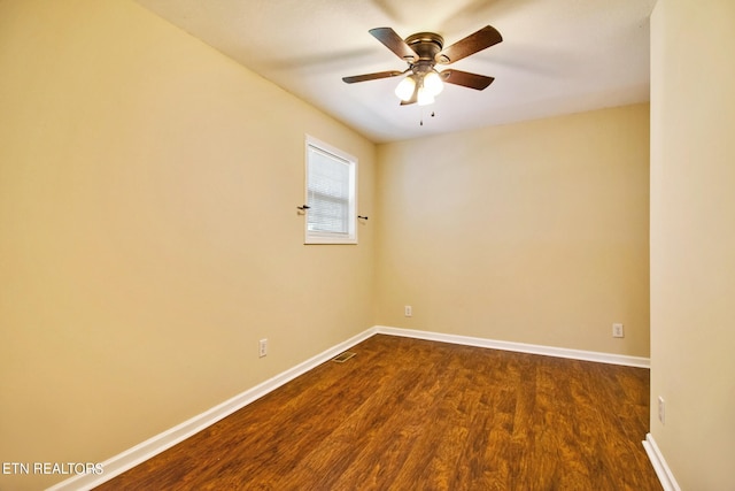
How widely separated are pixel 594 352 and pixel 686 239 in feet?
7.24

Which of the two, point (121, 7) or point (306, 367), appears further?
point (306, 367)

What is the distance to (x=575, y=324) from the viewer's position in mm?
3111

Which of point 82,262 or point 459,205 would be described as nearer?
point 82,262

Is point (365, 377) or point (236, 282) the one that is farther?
point (365, 377)

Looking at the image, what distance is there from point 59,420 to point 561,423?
2.64 metres

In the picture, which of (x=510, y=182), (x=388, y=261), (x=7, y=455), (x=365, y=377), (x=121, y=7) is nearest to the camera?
(x=7, y=455)

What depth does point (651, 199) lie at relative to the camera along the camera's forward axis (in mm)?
1727

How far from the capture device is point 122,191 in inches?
62.8

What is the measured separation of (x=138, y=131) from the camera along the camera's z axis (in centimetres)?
166

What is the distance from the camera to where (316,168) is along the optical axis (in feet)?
10.1

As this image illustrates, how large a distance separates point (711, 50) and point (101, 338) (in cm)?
275

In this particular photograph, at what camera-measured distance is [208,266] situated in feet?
6.66

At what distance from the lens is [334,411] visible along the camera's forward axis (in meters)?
2.15

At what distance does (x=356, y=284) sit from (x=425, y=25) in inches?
101

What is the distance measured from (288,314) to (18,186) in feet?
5.89

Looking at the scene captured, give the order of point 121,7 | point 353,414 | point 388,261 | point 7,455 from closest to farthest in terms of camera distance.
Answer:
point 7,455
point 121,7
point 353,414
point 388,261

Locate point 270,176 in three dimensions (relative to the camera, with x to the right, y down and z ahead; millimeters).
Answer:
(-768, -546, 2502)

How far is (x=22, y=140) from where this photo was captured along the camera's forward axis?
128 centimetres

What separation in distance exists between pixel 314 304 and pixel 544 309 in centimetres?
234

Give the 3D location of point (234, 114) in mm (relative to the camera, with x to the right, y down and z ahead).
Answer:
(-928, -916, 2211)

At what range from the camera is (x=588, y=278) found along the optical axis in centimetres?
307

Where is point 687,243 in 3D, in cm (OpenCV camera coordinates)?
(130, -1, 129)
